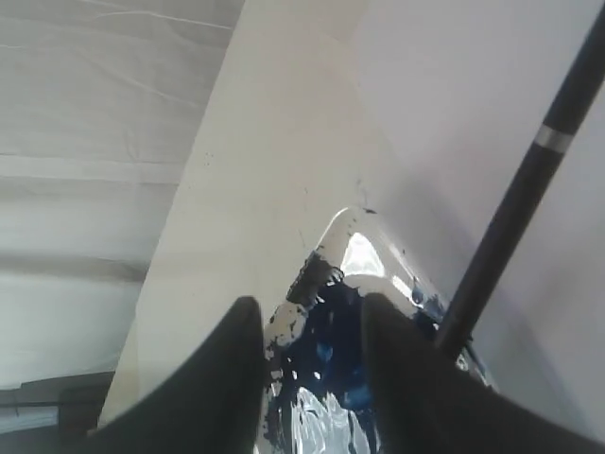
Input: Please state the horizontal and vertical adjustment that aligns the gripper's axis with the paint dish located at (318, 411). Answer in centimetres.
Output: right 1.1 cm; down 16.0 cm
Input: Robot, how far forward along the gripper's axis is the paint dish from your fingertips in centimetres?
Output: ~14.1 cm
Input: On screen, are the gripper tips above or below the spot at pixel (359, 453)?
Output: above
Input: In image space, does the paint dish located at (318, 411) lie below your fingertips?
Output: yes
